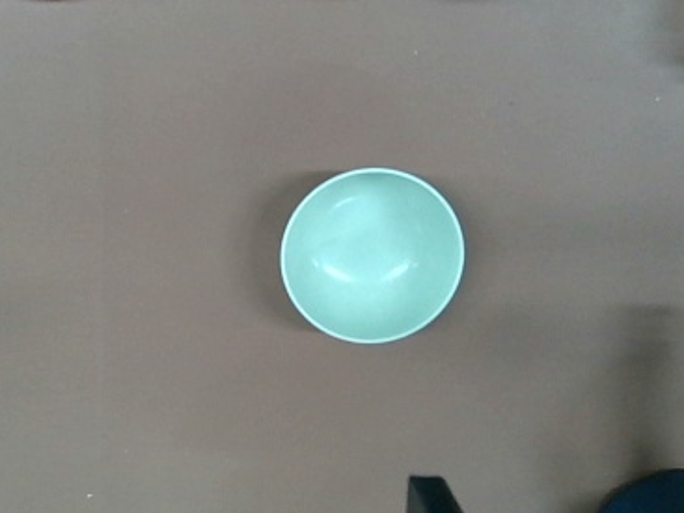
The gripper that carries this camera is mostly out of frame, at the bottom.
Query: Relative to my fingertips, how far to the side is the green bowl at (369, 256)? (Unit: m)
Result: 0.112 meters right.
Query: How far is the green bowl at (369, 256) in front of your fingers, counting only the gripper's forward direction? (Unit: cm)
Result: 41.6 centimeters.
